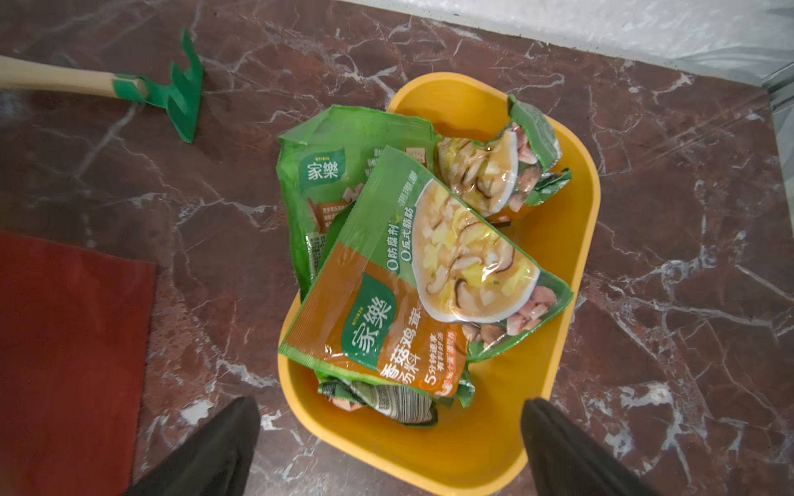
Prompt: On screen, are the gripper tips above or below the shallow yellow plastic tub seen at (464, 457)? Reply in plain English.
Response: The gripper tips appear above the shallow yellow plastic tub seen at (464, 457) in the shot.

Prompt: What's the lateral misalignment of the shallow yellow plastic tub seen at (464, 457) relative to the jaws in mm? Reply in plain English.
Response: Lining my fingers up with the shallow yellow plastic tub takes a sideways move of 48 mm right.

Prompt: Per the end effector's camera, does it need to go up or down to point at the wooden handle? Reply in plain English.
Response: Aiming the end effector at the wooden handle requires, in the camera image, a move up.

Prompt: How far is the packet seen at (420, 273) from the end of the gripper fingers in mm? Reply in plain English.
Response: The distance from the fingertips to the packet seen at (420, 273) is 84 mm.

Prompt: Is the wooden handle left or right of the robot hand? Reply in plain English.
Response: Compared with the jaws, the wooden handle is off to the left.

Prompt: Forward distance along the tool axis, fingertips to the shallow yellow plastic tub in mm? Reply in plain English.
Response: The approach depth from the fingertips to the shallow yellow plastic tub is about 42 mm.

